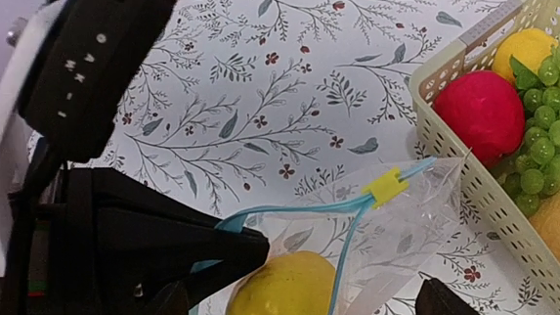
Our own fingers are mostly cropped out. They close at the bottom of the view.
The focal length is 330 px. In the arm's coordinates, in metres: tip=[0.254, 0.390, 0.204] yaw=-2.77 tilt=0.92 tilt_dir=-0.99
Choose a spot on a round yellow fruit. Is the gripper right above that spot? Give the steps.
Round yellow fruit: at (278, 308)
Going straight down, the gripper lands at: (325, 295)
Offset right in the image ≈ -0.017 m
Offset up in the image ≈ -0.005 m
Image right, in the arm's axes = (cos(yaw), sin(yaw)) = (cos(-2.77), sin(-2.77)) = (-0.932, -0.363)
Image up, in the arm's axes = (-sin(yaw), cos(yaw)) = (0.363, -0.932)
Move = offset right * image right + offset up * image up = -0.017 * (-0.932, -0.363) + (-0.005) * (0.363, -0.932) = (0.014, 0.011) m
New position = tip + move = (0.254, 0.390) + (0.014, 0.011) = (0.268, 0.401) m
Distance to move = sqrt(0.014^2 + 0.011^2) = 0.018 m
Lined up (within 0.02 m)? 0.018 < 0.02, so yes
